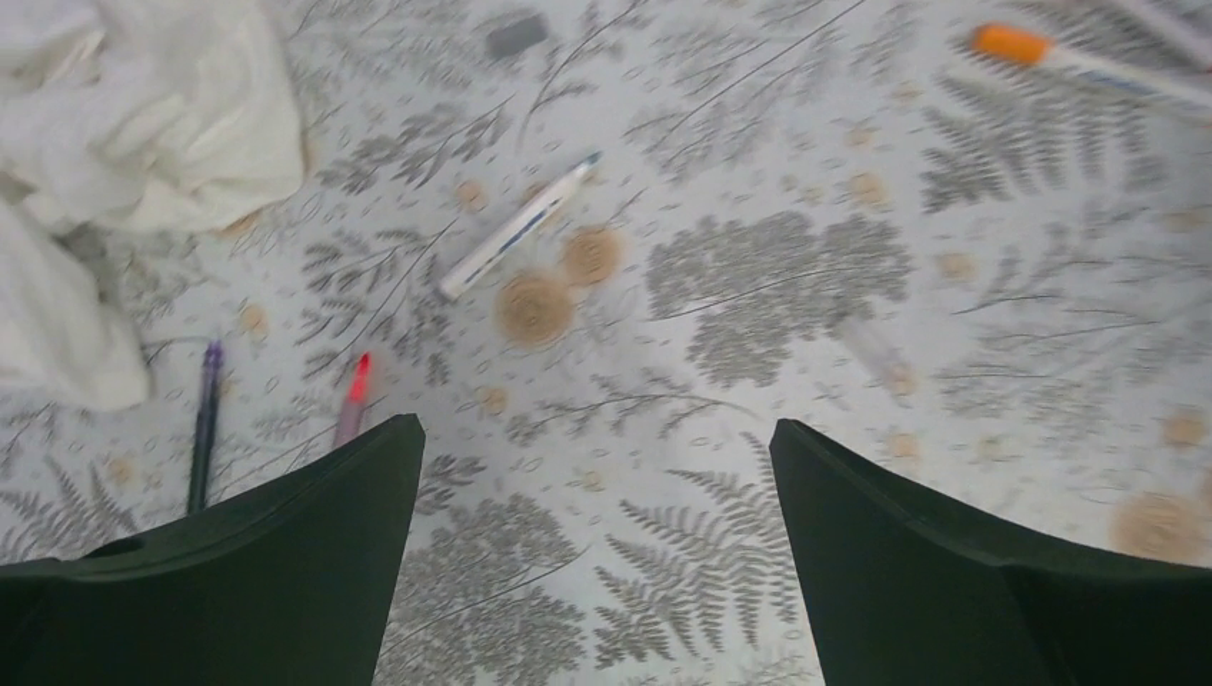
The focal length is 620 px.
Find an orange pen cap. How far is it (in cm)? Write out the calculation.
Pixel: (1004, 42)
Edges: (975, 33), (1045, 54)
Size in pixels = sqrt((1045 - 975)^2 + (54 - 33)^2) = 73 px
Actual size: about 3.4 cm
Depth = focal length * actual size / size in pixels = 620 * 3.4 / 73 = 28.9 cm
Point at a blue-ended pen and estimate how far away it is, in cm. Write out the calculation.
Pixel: (540, 207)
Edges: (443, 293), (600, 154)
Size in pixels = sqrt((600 - 443)^2 + (293 - 154)^2) = 210 px
Actual size: about 10.7 cm
Depth = focal length * actual size / size in pixels = 620 * 10.7 / 210 = 31.6 cm
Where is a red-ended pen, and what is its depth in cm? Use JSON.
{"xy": [355, 400], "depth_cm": 32.3}
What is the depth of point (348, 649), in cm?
10.5
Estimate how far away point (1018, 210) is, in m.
0.300
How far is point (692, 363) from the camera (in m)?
0.314
